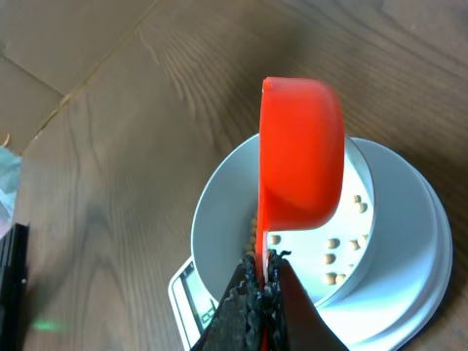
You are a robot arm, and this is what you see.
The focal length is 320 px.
**how far till the fingertips are even with the scoop
Answer in a sentence.**
The fingertips would draw even with the scoop after a forward move of 34 mm.

**What is the remaining forward travel for the fingers to reach the bowl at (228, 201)? Answer in a sentence.**
To be level with the bowl, the gripper must still advance 128 mm.

**Tell me how the hand must move, in its own frame, to be at the scale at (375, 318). Answer in a sentence.**
The displacement from the fingertips to the scale in the end-effector frame is 65 mm right, 70 mm down and 51 mm forward.

**what in-plane offset gets the end effector aligned with the scoop in the wrist cam view
Answer in a sentence.**
Lining the jaws up with the scoop requires a translation of 16 mm right and 41 mm up.

